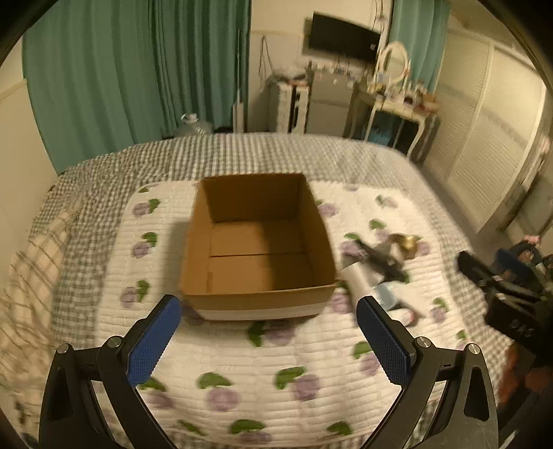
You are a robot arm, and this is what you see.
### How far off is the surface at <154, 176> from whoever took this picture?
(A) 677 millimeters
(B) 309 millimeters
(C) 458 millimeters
C

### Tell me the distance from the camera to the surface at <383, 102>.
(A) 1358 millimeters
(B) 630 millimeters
A

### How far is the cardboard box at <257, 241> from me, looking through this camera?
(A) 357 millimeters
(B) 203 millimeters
A

